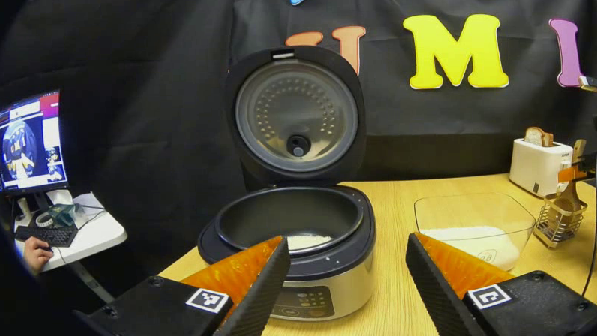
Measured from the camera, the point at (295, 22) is 29.6 inches away.
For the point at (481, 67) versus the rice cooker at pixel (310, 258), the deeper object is the point at (481, 67).
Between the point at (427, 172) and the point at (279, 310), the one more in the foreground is the point at (279, 310).
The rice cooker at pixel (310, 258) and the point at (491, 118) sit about 27.6 inches from each other.
